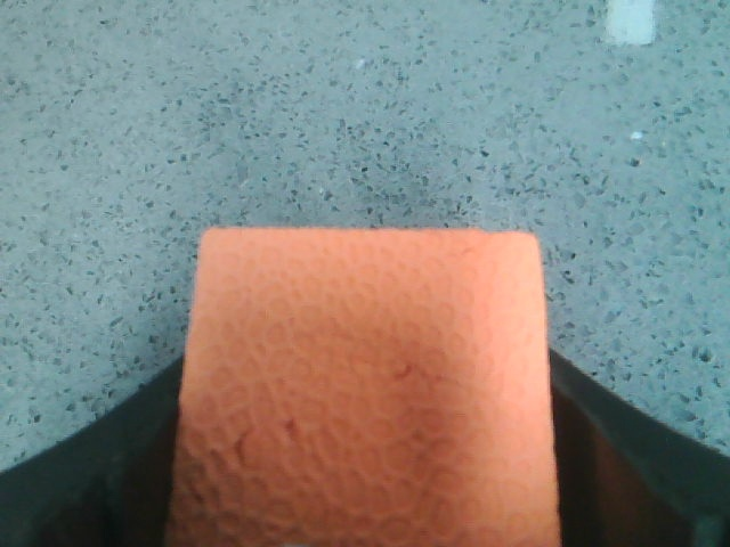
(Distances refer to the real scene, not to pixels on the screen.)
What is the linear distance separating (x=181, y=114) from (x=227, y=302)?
11.9cm

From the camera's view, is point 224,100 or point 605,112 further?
point 224,100

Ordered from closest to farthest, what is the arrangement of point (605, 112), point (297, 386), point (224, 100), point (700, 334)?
point (297, 386), point (700, 334), point (605, 112), point (224, 100)

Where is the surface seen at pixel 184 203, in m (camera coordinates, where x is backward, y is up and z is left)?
(-0.178, 0.014, 0.058)

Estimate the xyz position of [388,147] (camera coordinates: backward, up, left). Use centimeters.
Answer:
(-17.4, 3.1, -0.7)

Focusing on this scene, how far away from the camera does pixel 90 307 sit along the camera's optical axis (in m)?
0.170

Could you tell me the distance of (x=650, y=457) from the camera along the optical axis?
7.2cm

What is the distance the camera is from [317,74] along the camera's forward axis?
188 mm

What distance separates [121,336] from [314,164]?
0.077 meters

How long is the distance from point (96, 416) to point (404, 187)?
4.32 inches

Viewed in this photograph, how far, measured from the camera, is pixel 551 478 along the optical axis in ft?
0.269

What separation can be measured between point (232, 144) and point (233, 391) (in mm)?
114

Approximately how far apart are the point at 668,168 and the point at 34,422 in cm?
19.4

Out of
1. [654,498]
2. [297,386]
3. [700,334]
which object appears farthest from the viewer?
[700,334]

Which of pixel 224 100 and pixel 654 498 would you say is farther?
pixel 224 100

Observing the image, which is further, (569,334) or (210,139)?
(210,139)

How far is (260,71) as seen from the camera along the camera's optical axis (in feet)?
0.629

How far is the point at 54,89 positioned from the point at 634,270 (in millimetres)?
200

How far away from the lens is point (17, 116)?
200 mm

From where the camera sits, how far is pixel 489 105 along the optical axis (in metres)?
0.174

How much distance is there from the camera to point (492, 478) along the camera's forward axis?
8.2cm

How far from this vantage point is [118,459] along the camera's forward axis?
0.072m

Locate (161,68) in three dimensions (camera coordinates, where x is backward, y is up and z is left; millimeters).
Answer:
(-198, 63, 72)
